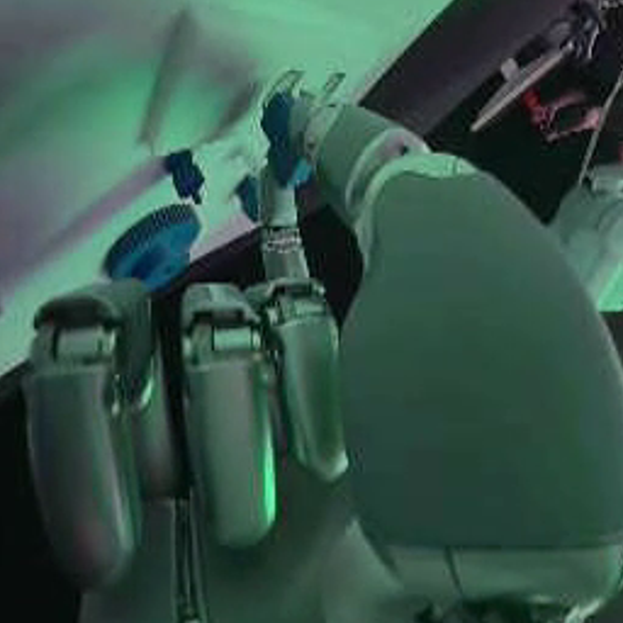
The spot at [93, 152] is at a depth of 96 millimetres.
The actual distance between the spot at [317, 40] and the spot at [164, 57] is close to 66 millimetres.
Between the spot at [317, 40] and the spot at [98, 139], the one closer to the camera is the spot at [98, 139].
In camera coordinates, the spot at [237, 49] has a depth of 95 millimetres.
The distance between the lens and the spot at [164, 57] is 84 millimetres.
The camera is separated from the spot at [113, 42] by 67 millimetres.
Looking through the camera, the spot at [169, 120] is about 103 millimetres away.
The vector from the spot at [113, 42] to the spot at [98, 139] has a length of 34 millimetres.
